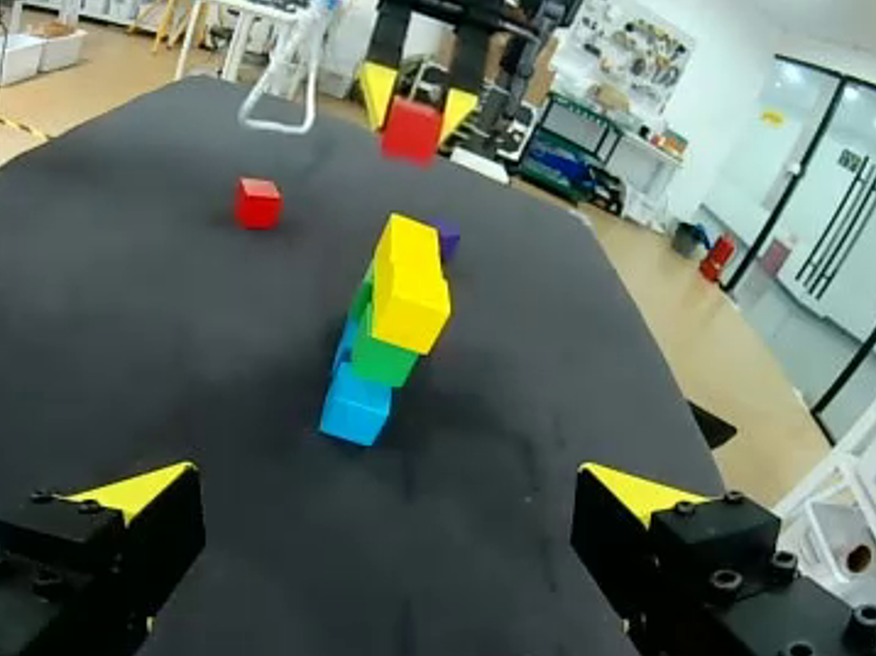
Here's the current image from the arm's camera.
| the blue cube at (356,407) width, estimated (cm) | 3.1 |
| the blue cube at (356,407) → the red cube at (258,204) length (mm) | 218 |
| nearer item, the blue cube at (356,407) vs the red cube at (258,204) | blue cube |
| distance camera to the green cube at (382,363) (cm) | 26.8 |
